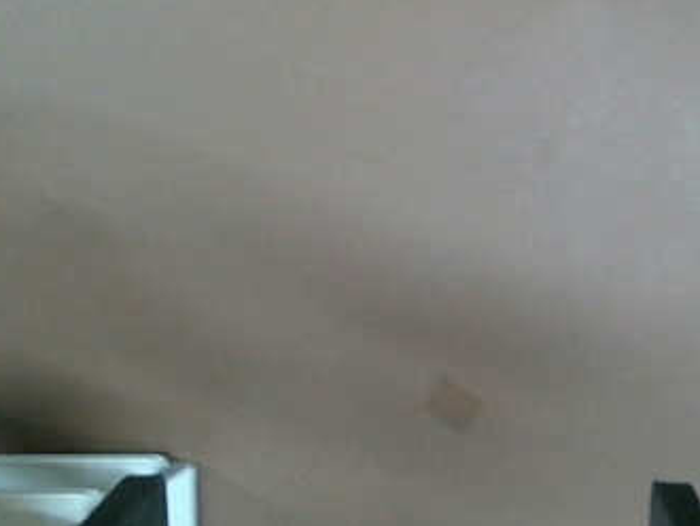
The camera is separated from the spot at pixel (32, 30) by 54.2 centimeters.
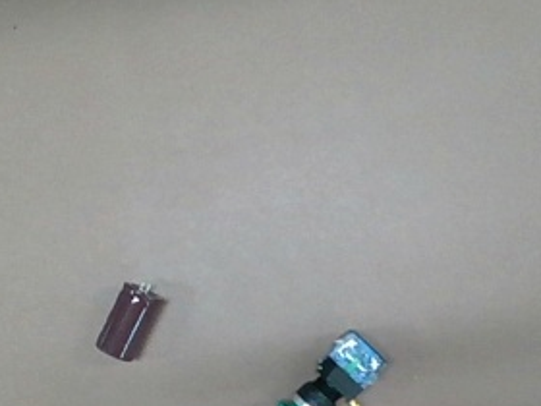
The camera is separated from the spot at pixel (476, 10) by 55.1 centimeters.
